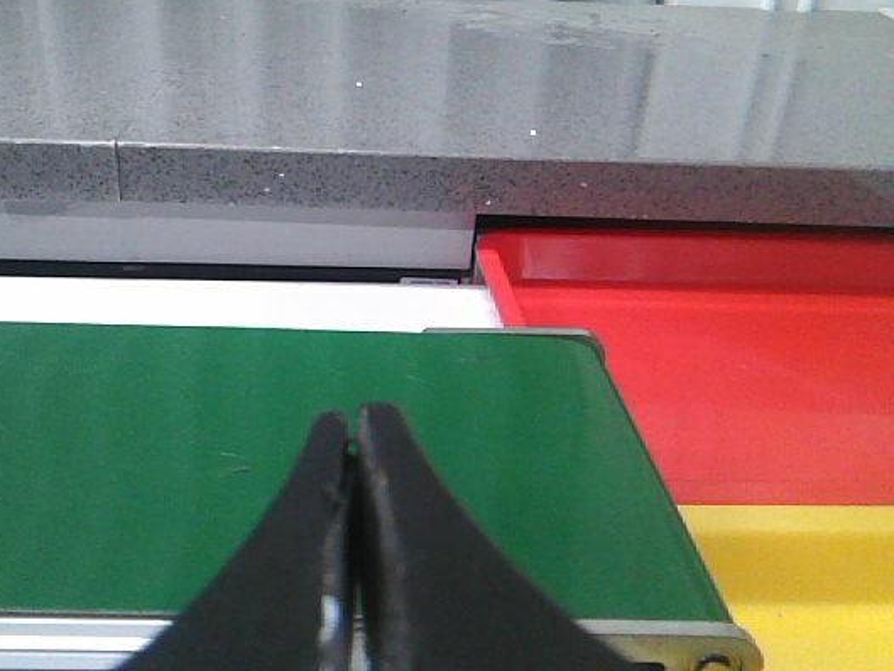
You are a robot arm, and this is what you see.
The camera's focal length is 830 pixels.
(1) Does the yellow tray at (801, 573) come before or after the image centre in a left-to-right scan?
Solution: after
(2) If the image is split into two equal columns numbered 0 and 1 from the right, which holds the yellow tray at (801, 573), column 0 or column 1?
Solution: column 0
